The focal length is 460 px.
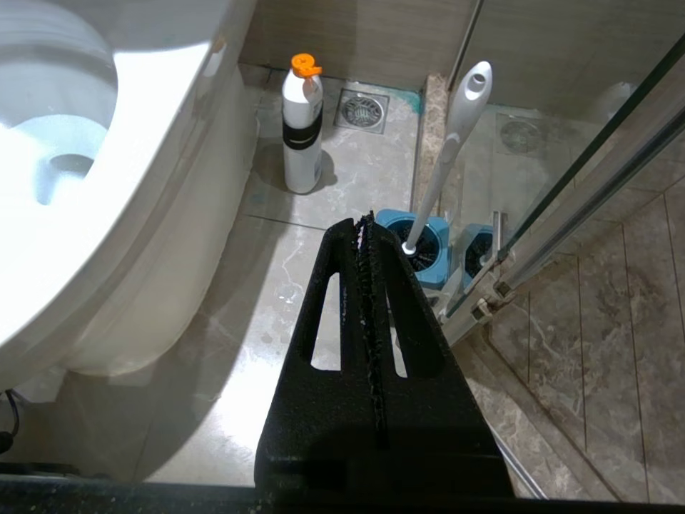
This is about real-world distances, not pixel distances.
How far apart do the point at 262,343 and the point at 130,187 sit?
0.416 meters

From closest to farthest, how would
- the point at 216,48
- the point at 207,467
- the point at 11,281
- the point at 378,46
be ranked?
the point at 11,281, the point at 216,48, the point at 207,467, the point at 378,46

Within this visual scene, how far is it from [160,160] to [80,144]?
22.6 cm

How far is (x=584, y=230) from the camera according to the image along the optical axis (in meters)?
0.331

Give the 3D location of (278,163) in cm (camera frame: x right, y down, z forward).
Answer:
(-12.2, -17.5, 85.0)

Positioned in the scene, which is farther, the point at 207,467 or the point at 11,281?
the point at 207,467

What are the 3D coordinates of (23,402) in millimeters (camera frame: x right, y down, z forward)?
(-473, 216, 636)

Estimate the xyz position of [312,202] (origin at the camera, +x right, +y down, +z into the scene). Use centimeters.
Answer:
(-5.7, -9.8, 82.1)

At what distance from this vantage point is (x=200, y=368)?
0.676m

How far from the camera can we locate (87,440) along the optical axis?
2.035 ft

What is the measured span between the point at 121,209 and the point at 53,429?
1.601 ft

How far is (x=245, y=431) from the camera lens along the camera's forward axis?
2.108 feet

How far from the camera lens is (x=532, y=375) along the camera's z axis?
0.480m

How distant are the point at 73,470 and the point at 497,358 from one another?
57.5cm

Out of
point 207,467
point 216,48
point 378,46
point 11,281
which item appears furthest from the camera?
point 378,46

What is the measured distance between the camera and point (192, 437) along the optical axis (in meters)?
0.632

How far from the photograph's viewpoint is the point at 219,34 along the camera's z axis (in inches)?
15.90

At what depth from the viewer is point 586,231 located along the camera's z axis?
1.090ft

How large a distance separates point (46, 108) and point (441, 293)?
51.2 cm

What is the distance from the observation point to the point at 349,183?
844 mm

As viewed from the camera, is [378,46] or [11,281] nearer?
[11,281]

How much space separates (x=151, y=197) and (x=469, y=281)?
0.328m

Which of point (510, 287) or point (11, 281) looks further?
point (510, 287)
